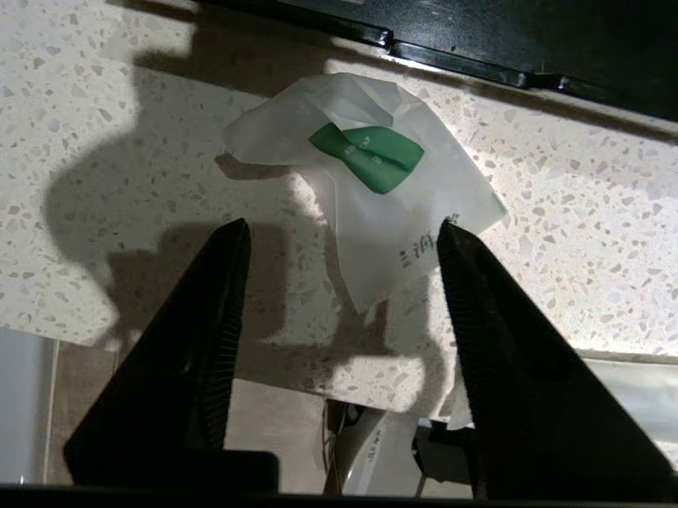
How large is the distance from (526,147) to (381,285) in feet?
0.241

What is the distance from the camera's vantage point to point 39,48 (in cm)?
15.8

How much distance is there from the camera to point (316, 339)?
0.623ft

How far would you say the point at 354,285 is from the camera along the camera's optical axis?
0.173 metres

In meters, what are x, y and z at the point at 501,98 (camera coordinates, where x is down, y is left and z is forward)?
(-0.056, -0.058, 0.169)

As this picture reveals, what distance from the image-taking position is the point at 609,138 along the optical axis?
174 mm

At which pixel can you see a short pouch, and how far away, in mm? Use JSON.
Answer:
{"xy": [381, 179], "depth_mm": 141}

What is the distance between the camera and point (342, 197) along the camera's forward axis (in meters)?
0.154

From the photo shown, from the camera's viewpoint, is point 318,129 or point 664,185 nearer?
point 318,129

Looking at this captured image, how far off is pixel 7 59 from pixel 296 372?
16.2 centimetres

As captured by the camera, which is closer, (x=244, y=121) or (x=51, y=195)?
(x=244, y=121)

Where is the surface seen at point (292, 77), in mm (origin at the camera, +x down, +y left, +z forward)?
(-63, 17, 164)

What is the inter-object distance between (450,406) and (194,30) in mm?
179

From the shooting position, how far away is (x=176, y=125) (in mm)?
166

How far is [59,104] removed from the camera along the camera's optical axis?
16.3 centimetres

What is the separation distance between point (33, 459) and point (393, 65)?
1.875ft

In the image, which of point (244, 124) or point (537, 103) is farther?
point (537, 103)

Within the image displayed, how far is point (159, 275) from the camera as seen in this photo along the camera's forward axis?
180mm
